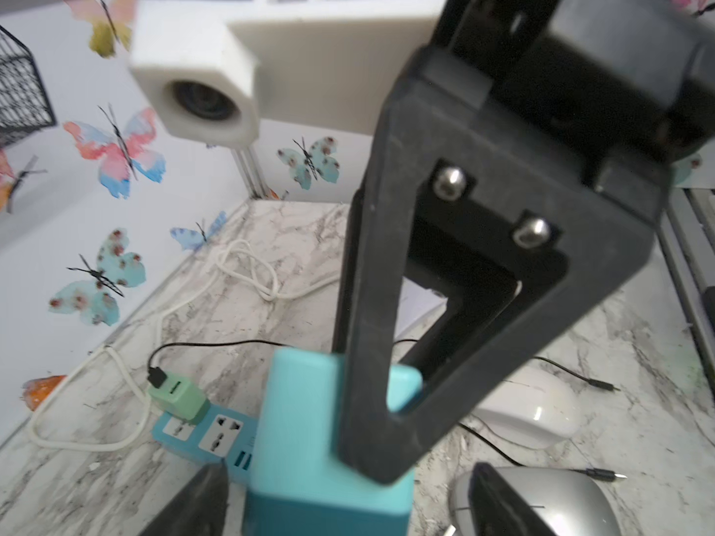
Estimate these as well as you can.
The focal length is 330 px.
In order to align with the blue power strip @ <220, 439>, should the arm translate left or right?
left
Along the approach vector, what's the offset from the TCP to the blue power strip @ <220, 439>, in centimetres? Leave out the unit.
16.1
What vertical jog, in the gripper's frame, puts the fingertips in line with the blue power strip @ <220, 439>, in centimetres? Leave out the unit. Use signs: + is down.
17.7
